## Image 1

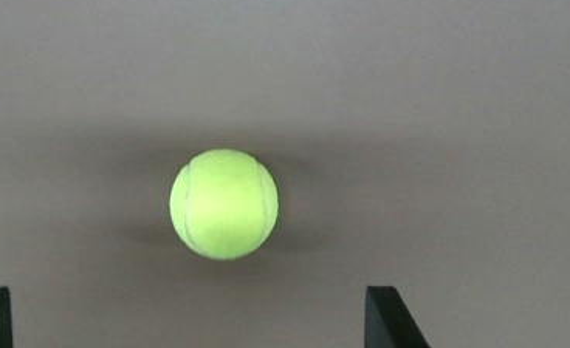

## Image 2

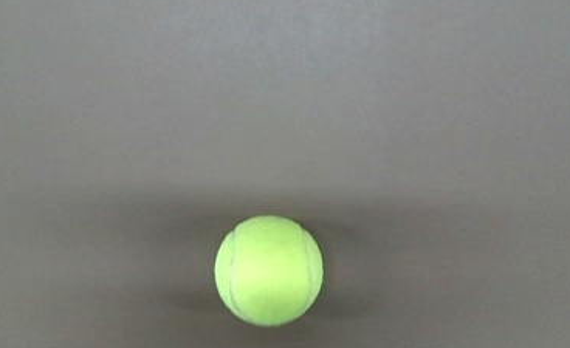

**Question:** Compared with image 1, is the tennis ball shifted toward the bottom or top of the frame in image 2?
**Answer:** bottom

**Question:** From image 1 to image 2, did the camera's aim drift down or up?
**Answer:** up

